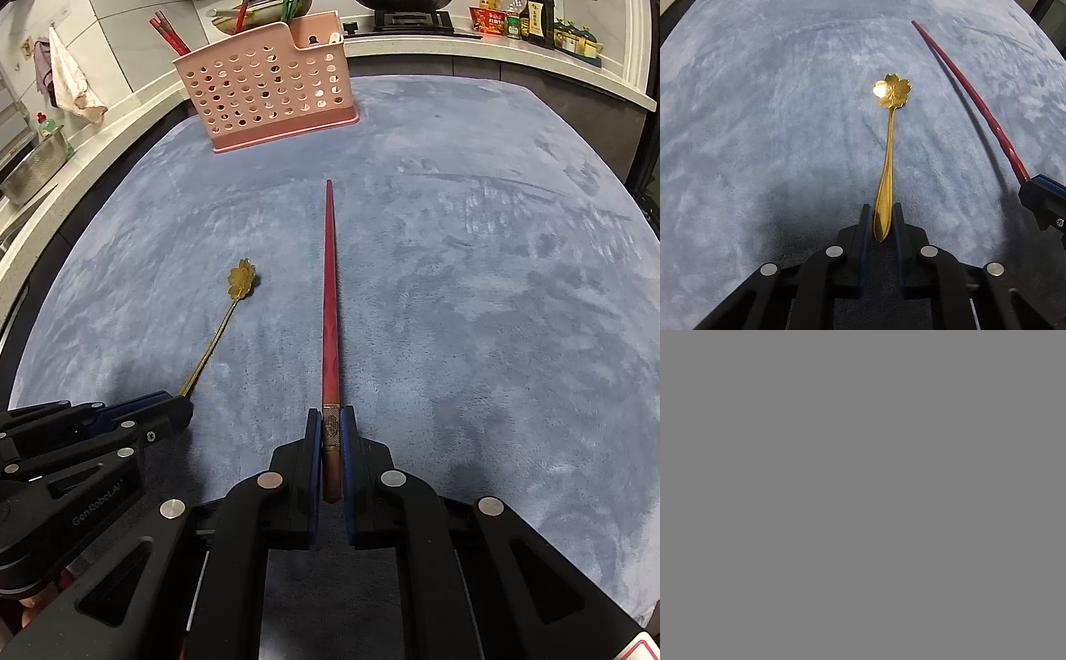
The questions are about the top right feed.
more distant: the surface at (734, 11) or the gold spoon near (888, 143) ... the surface at (734, 11)
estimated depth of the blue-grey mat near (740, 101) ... 152 millimetres
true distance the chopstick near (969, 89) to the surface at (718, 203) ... 215 millimetres
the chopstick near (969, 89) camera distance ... 160 millimetres
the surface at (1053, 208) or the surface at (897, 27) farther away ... the surface at (897, 27)
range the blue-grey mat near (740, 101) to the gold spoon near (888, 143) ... 125 millimetres
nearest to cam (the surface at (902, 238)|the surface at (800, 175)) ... the surface at (902, 238)
